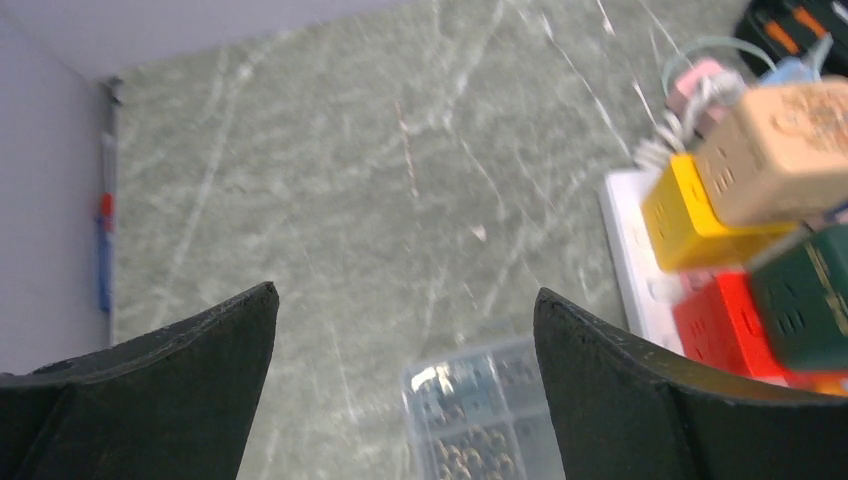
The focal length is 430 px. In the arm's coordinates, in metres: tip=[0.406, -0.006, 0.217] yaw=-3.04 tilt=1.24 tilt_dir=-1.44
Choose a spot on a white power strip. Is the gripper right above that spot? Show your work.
White power strip: pixel (652, 287)
Going straight down, the gripper lands at: (435, 355)
Offset right in the picture: about 0.154 m
Offset up in the picture: about 0.042 m
Picture right, in the arm's axes = (cos(yaw), sin(yaw)) = (cos(-3.04), sin(-3.04)) = (-0.995, -0.101)
Picture up, in the arm's axes = (-sin(yaw), cos(yaw)) = (0.101, -0.995)
Move = offset right * picture right + offset up * picture up = 0.154 * (-0.995, -0.101) + 0.042 * (0.101, -0.995) = (-0.149, -0.057) m
New position = tip + move = (0.406, -0.006) + (-0.149, -0.057) = (0.257, -0.063) m
Length of the move = sqrt((-0.149)^2 + (-0.057)^2) = 0.160 m
Lined up (within 0.02 m)? 0.160 >= 0.02, so no
